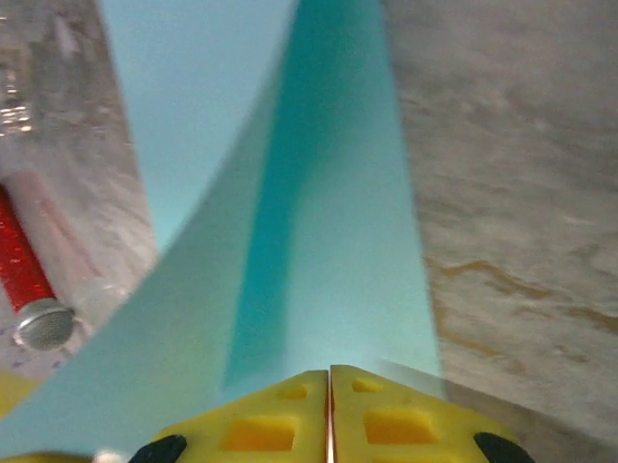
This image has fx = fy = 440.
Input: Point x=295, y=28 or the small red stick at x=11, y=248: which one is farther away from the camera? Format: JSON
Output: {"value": "small red stick at x=11, y=248"}
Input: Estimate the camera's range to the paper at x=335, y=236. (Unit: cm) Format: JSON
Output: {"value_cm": 9.7}
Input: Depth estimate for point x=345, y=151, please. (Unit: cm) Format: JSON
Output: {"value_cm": 8.6}
